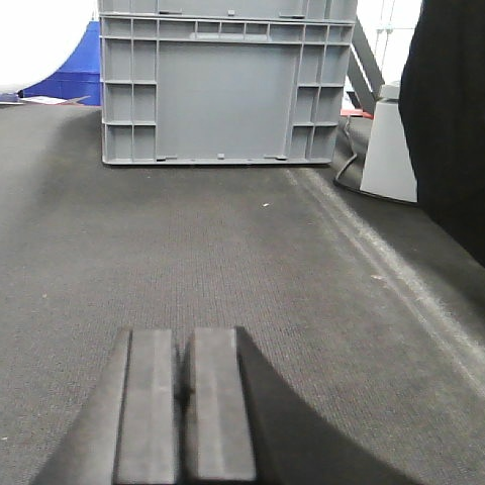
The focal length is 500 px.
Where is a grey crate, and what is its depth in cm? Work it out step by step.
Position in the image: (200, 91)
Endpoints: (103, 90), (342, 90)
Size in pixels = 342 - 103 = 239 px
Real size ≈ 37.6 cm
Depth = focal length · real size / size in pixels = 500 · 37.6 / 239 = 78.7 cm
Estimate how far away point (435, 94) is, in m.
0.447
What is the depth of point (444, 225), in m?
0.480
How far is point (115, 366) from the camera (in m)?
0.094
